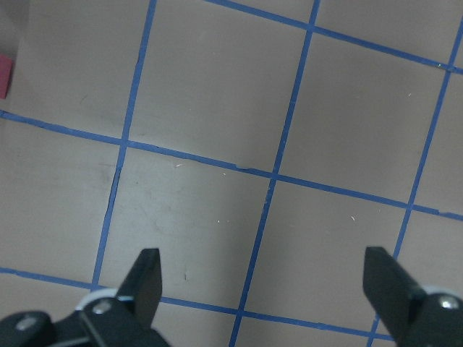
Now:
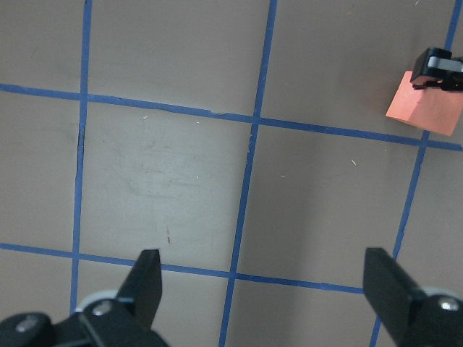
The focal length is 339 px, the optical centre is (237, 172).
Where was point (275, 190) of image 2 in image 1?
[285, 238]
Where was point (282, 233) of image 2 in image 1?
[287, 276]
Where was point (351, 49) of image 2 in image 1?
[357, 125]
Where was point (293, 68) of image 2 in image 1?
[309, 135]
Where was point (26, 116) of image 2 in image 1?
[67, 155]
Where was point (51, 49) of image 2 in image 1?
[100, 98]
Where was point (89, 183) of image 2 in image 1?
[117, 220]
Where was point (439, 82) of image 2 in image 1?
moved
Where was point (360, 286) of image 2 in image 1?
[352, 327]
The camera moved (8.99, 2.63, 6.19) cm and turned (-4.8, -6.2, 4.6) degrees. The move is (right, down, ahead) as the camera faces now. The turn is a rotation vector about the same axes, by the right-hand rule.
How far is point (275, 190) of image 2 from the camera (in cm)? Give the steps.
Match in image 1: (285, 238)
Lens distortion: small
Corrected for the turn = (285, 238) rotated by (4.8, 6.2, -4.6) degrees = (326, 205)
Shift in x = 326 − 275 = 51 px
Pixels from centre = 326 − 237 = 89 px
Depth = (focal length × move right − pixels from centre × move ahead) / shift = (339 × 8.99 − 89 × 6.19) / 51 = (3047.61 − 550.91) / 51 = 2496.7 / 51 = 49.0 cm
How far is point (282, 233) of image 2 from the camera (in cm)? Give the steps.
Match in image 1: (287, 276)
Lens distortion: small
Corrected for the turn = (287, 276) rotated by (4.8, 6.2, -4.6) degrees = (331, 242)
Shift in x = 331 − 282 = 49 px
Pixels from centre = 331 − 237 = 94 px
Depth = (focal length × move right − pixels from centre × move ahead) / shift = (339 × 8.99 − 94 × 6.19) / 49 = (3047.61 − 581.86) / 49 = 2465.75 / 49 = 50.3 cm
